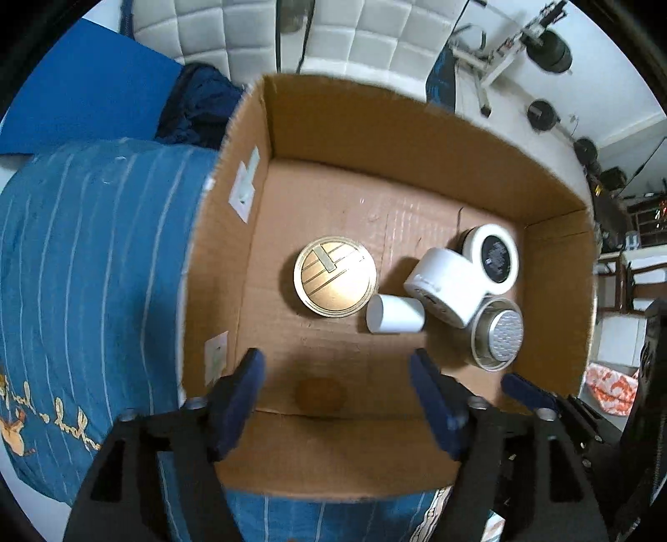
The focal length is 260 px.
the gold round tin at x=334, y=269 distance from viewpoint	0.197 m
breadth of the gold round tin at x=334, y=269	0.065 m
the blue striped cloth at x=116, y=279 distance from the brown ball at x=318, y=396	0.233 m
